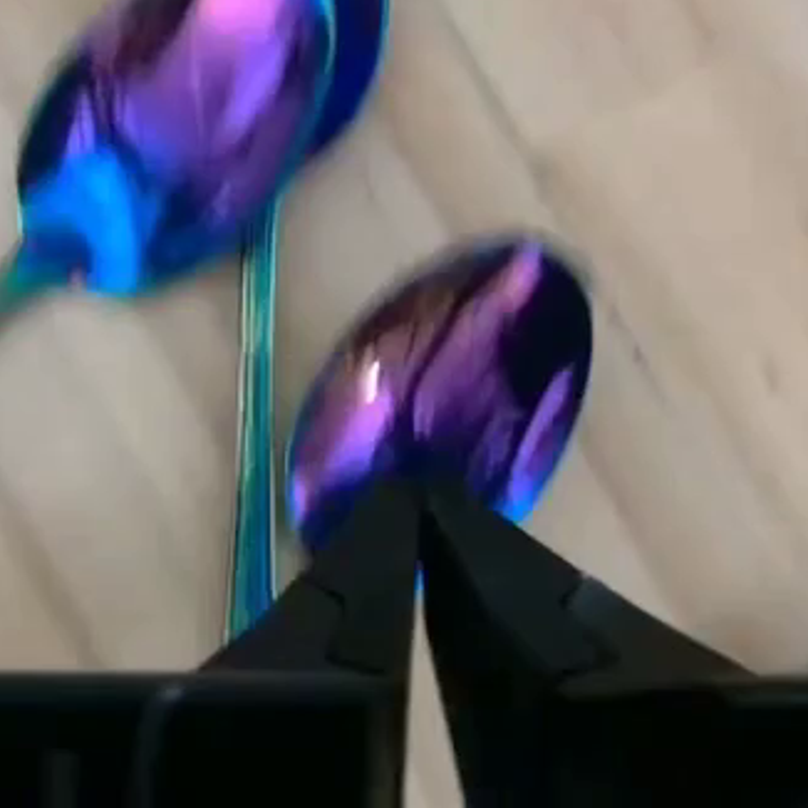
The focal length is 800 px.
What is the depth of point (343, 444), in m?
0.127
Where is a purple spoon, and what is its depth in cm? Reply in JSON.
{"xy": [454, 375], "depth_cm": 12.5}
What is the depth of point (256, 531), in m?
0.142
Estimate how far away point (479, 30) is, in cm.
15.7
